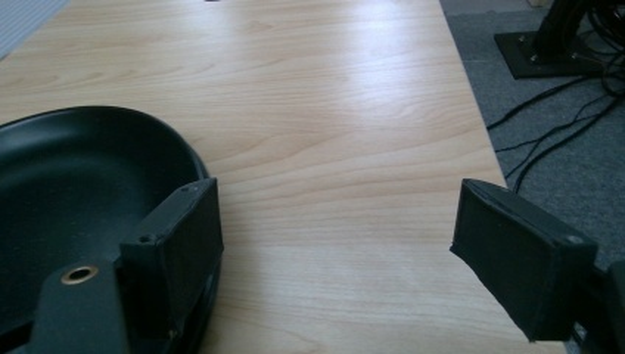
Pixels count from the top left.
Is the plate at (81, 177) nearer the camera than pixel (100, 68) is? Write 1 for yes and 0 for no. 1
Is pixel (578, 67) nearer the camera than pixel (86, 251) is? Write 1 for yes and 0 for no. 0
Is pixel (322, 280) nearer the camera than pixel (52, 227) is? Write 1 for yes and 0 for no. 1
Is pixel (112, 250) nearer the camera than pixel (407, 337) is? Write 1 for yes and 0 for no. 0
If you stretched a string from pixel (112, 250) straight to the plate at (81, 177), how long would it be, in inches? Approximately 2.3 inches.
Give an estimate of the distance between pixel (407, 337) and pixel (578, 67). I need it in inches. Approximately 54.6 inches.
